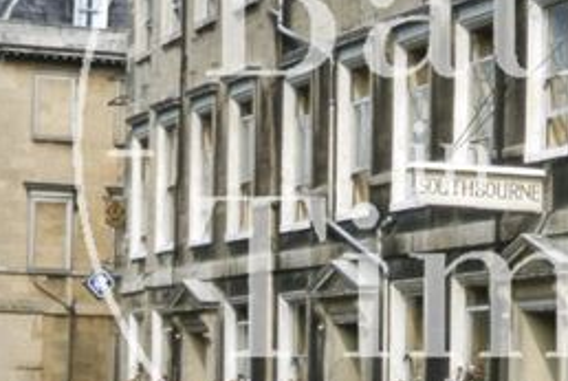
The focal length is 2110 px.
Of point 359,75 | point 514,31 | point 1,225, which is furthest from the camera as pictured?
point 1,225

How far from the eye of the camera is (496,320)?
2780cm

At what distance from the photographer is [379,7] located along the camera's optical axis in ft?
105

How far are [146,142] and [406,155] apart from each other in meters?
12.4

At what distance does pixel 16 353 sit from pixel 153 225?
17328 millimetres

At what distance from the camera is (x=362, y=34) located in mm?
32246

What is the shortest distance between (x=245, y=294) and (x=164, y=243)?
4.69 meters

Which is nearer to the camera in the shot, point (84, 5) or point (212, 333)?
point (212, 333)

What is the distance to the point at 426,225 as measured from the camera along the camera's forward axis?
30202 millimetres

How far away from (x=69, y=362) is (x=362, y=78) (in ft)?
86.7

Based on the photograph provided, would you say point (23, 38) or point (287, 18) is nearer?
point (287, 18)

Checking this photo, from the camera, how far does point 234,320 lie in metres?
37.2

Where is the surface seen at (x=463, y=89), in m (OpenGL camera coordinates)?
(2.49, 1.41, -29.22)

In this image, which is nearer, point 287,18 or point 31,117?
point 287,18

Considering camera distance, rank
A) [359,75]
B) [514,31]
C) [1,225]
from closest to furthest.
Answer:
[514,31], [359,75], [1,225]

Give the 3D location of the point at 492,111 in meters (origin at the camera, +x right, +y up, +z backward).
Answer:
(2.82, 1.08, -28.52)

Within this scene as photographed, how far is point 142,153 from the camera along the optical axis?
42126 mm

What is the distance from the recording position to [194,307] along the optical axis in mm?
38188

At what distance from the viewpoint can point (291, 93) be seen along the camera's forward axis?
115 ft

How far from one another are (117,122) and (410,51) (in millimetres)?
27249

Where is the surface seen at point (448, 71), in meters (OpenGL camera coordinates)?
(2.30, 1.67, -29.51)

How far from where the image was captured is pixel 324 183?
33489mm

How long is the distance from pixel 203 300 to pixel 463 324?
9.75 metres
